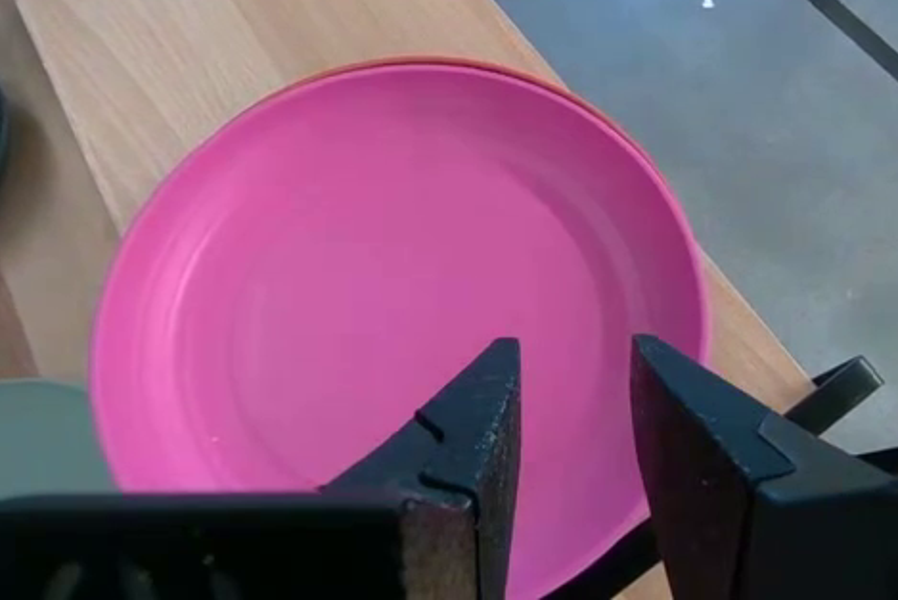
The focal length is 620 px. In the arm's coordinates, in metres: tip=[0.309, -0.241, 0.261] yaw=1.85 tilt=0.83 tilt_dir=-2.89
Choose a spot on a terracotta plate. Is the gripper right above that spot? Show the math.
Terracotta plate: at (466, 75)
Where the gripper would land: (541, 462)
Offset right in the image ≈ -0.029 m
Offset up in the image ≈ 0.143 m
Image right, in the arm's axes = (cos(yaw), sin(yaw)) = (cos(1.85), sin(1.85)) = (-0.276, 0.961)
Image up, in the arm's axes = (-sin(yaw), cos(yaw)) = (-0.961, -0.276)
Move = offset right × image right + offset up × image up = -0.029 × (-0.276, 0.961) + 0.143 × (-0.961, -0.276) = (-0.129, -0.067) m
New position = tip + move = (0.309, -0.241) + (-0.129, -0.067) = (0.180, -0.308) m
Distance to move = √((-0.129)² + (-0.067)²) = 0.145 m
Lined up (within 0.02 m)? 0.145 ≥ 0.02, so no
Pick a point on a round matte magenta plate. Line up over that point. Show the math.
Round matte magenta plate: at (380, 284)
Where the gripper would land: (541, 462)
Offset right in the image ≈ -0.058 m
Offset up in the image ≈ 0.061 m
Image right, in the arm's axes = (cos(yaw), sin(yaw)) = (cos(1.85), sin(1.85)) = (-0.276, 0.961)
Image up, in the arm's axes = (-sin(yaw), cos(yaw)) = (-0.961, -0.276)
Move = offset right × image right + offset up × image up = -0.058 × (-0.276, 0.961) + 0.061 × (-0.961, -0.276) = (-0.043, -0.073) m
New position = tip + move = (0.309, -0.241) + (-0.043, -0.073) = (0.266, -0.314) m
Distance to move = √((-0.043)² + (-0.073)²) = 0.085 m
Lined up already (within 0.02 m)? 0.085 ≥ 0.02, so no
